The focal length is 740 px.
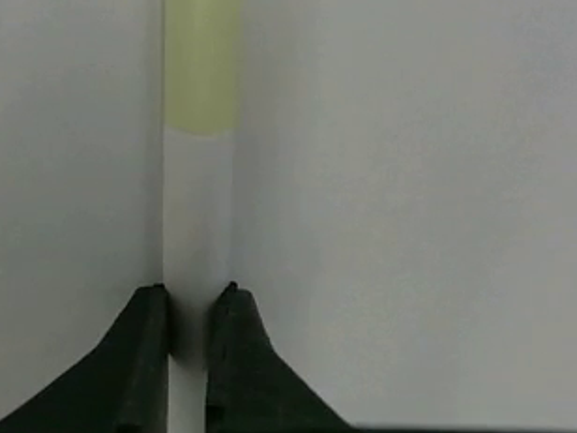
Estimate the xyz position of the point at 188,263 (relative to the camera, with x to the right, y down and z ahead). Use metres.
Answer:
(-0.020, 0.009, 0.142)

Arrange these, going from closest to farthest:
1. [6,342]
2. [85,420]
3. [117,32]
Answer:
[85,420]
[117,32]
[6,342]

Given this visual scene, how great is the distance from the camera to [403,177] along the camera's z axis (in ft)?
0.476

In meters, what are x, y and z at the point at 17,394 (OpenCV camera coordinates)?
(-0.059, 0.039, 0.156)

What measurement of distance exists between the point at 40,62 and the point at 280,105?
4.4cm

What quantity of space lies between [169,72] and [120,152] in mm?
18

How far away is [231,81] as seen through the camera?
0.432 ft

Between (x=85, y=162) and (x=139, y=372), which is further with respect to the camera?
(x=85, y=162)

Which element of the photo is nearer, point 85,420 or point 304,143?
point 85,420

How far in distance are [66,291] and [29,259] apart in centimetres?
1.0

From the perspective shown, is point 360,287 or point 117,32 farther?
point 360,287

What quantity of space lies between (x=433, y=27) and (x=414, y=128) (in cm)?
1.9

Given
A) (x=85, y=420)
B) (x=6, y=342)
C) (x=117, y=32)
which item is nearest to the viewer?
(x=85, y=420)

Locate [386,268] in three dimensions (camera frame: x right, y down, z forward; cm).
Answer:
(2.0, 1.1, 15.3)

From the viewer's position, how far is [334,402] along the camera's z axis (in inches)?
6.49

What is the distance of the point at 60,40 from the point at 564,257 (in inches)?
4.28

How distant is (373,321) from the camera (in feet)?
0.517

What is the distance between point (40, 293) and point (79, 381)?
0.189 feet

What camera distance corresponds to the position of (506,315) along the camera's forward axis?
0.160 m

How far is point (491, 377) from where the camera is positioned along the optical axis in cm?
16.6

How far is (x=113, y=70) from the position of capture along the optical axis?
5.14 inches

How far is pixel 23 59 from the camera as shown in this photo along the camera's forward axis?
12.8 cm

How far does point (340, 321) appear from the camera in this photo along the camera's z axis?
6.16 inches
